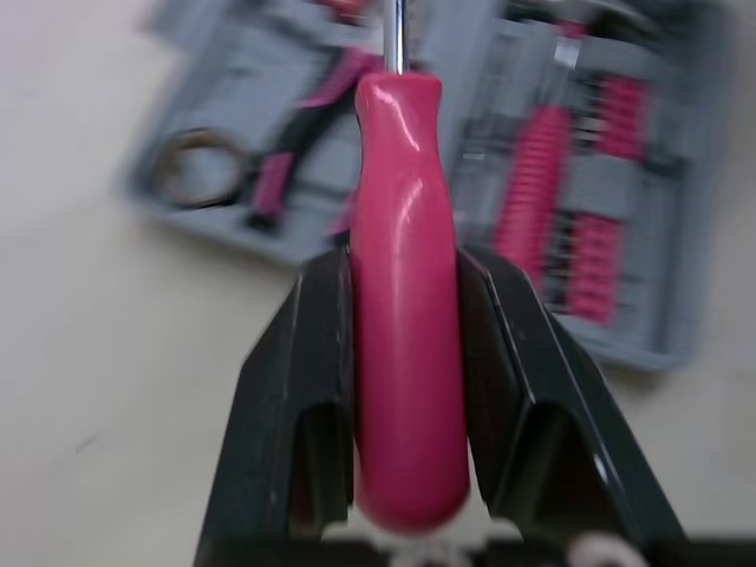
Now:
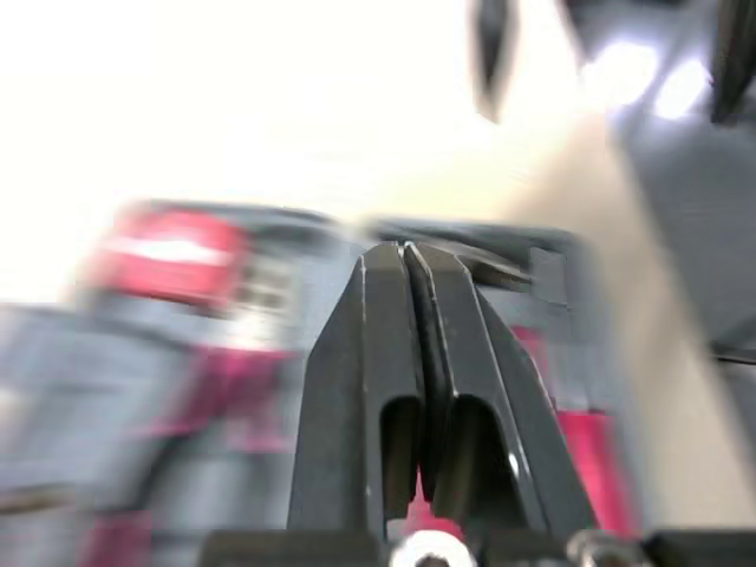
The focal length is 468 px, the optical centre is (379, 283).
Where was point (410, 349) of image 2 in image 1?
on the gripper
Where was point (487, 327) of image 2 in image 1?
on the gripper
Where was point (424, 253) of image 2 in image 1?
moved
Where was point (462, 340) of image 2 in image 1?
on the gripper
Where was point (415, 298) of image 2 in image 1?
on the gripper
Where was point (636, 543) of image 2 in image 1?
on the gripper
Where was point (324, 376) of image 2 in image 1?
on the gripper
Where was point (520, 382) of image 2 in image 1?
on the gripper
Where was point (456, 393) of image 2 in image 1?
on the gripper
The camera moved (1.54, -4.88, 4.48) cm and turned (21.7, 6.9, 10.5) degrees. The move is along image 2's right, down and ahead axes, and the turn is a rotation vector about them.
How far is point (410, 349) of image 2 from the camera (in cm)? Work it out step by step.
Match in image 1: it moves with the camera, so can't triangulate
Depth ≈ 6.2 cm
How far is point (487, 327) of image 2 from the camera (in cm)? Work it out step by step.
Match in image 1: it moves with the camera, so can't triangulate
Depth ≈ 6.7 cm
